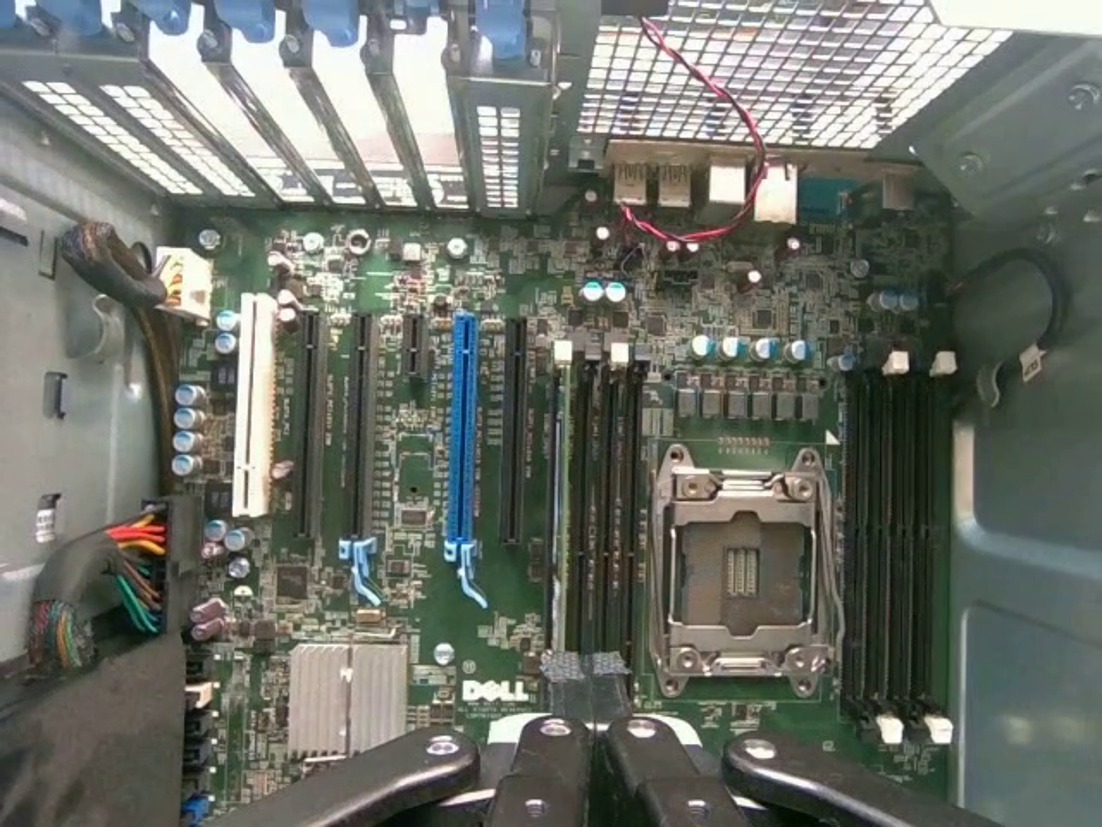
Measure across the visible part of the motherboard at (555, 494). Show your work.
True size ≈ 29.0 cm
Edge pixels: (204, 502), (914, 486)
Size in pixels = √((914 - 204)² + (502 - 486)²) = 710 px
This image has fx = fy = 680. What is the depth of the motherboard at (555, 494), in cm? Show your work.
Distance from the camera = focal length · true size / size in pixels = 680 · 29.0 / 710 = 27.8 cm
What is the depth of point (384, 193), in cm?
26.2
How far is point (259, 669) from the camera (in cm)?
26.9
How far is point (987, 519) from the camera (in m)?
0.27
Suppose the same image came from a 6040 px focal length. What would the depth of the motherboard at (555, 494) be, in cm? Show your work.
Distance from the camera = focal length · true size / size in pixels = 6040 · 29.0 / 710 = 246.7 cm
